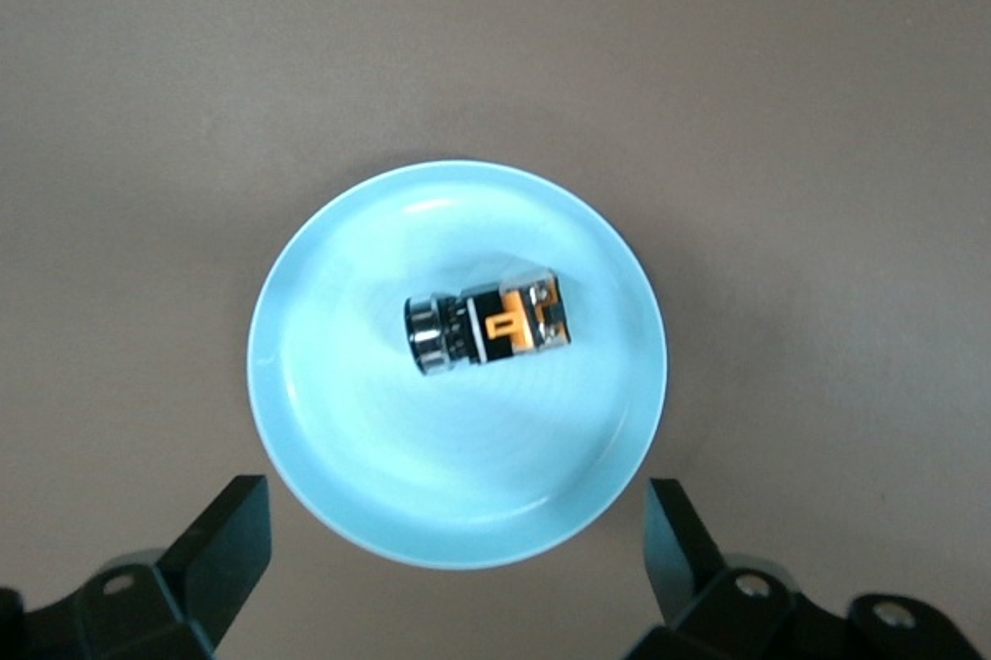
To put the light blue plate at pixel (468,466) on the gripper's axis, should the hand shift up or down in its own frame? down
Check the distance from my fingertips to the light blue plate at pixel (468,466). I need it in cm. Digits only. 13.7
